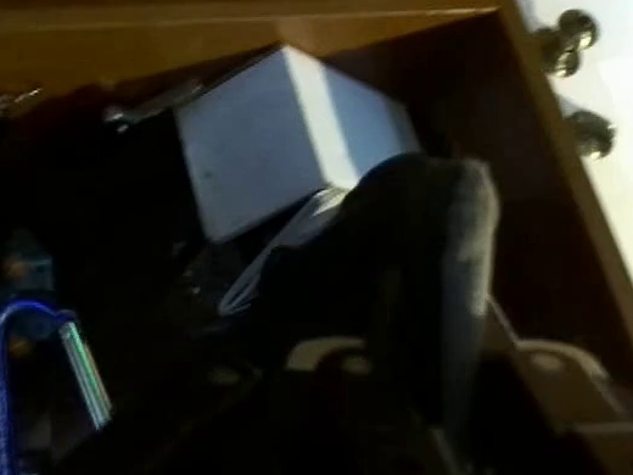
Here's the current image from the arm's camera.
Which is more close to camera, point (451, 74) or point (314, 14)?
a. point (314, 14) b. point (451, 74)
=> a. point (314, 14)
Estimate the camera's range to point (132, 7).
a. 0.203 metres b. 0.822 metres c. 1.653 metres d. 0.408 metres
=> d. 0.408 metres
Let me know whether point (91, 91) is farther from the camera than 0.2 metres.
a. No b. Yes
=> b. Yes
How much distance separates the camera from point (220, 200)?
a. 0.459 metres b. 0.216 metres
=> a. 0.459 metres
